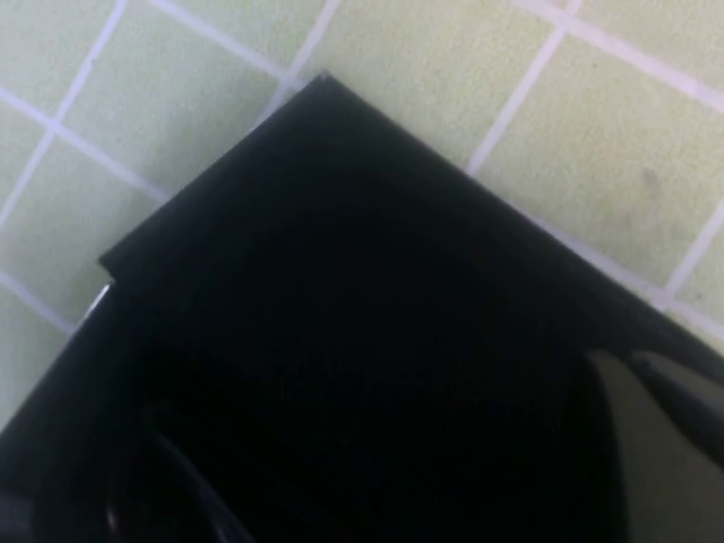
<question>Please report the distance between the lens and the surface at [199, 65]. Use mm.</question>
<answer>Somewhere near 157 millimeters.</answer>
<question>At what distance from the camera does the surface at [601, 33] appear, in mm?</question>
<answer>Its depth is about 141 millimeters.</answer>
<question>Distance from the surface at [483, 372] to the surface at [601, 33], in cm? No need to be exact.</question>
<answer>I'd say 7 centimeters.</answer>
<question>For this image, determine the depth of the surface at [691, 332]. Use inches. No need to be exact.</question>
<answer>Its depth is about 5 inches.</answer>
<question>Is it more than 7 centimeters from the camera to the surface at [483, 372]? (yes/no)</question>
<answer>yes</answer>
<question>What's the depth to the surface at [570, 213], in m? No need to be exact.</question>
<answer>Roughly 0.14 meters.</answer>
